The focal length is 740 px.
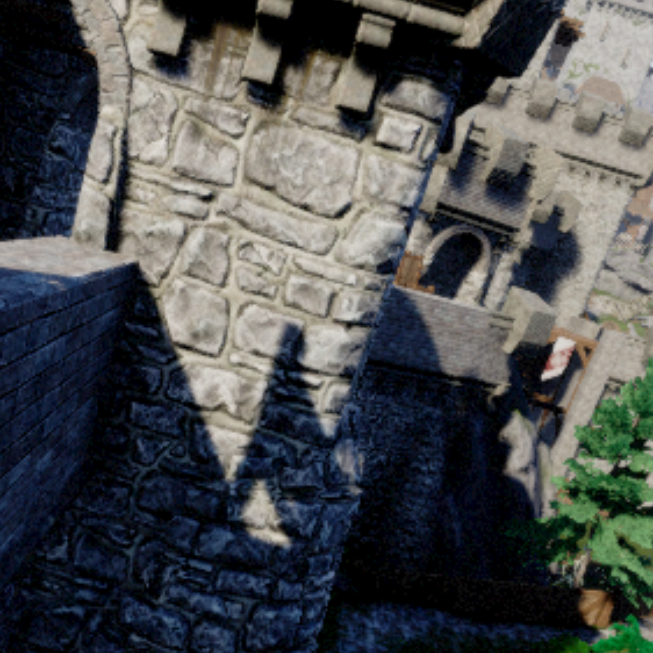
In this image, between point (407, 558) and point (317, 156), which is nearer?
point (317, 156)

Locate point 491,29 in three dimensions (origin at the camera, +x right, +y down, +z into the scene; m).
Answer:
(1.46, -2.70, 7.56)

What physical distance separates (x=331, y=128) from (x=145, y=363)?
3.25 metres

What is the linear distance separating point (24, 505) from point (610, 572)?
86.0 ft

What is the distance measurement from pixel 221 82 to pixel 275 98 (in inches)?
22.9

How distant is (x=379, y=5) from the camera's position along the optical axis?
7.57 meters

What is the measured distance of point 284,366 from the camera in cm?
846

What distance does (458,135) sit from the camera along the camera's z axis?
30.3 meters

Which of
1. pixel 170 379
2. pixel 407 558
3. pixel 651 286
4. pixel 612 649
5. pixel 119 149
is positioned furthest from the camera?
pixel 651 286

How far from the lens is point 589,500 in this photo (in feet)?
90.2

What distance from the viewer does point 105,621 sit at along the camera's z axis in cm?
885

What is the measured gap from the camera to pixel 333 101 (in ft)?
26.5

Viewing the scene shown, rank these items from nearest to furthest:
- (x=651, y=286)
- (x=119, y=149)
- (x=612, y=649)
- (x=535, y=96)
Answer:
1. (x=119, y=149)
2. (x=612, y=649)
3. (x=535, y=96)
4. (x=651, y=286)

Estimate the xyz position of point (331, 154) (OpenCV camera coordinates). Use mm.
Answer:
(-12, -1755, 8150)

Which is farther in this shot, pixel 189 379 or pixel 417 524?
pixel 417 524

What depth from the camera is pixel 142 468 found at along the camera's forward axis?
857cm

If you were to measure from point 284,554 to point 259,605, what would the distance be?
2.40 ft

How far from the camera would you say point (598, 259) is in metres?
52.2

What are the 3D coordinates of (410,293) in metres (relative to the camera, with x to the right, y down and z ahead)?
(2.68, -0.96, 26.39)

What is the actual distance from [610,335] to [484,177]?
61.8 ft

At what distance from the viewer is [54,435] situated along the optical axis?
6.39 meters

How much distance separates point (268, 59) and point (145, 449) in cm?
446
